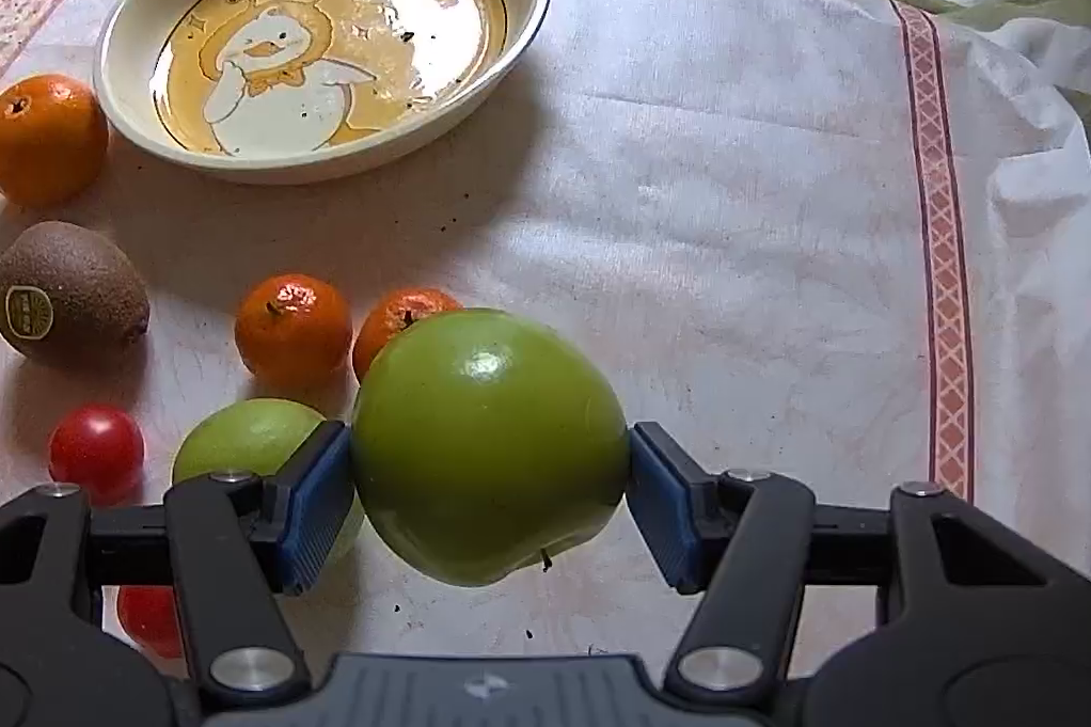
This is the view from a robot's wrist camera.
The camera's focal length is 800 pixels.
If this photo were cropped to just its right half, would most of the duck-printed plate at (332, 24) survive the crop?
=> No.
If this photo were flipped top-to-bottom, on which side would the duck-printed plate at (332, 24) appear, right or left?
=> Left.
